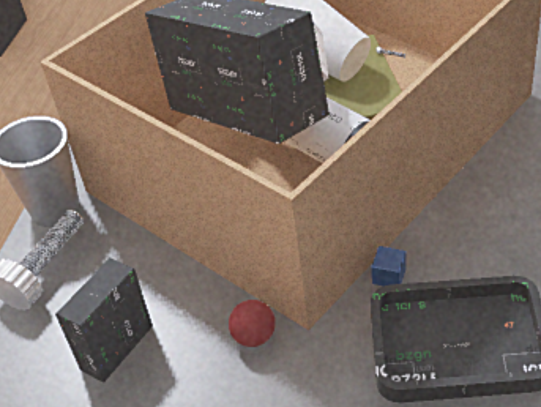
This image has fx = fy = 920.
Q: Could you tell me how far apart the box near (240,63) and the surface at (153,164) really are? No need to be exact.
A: 5 inches.
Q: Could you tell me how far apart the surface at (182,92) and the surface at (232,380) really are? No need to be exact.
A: 11 inches.
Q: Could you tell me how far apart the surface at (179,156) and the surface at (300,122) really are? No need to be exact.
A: 4 inches.
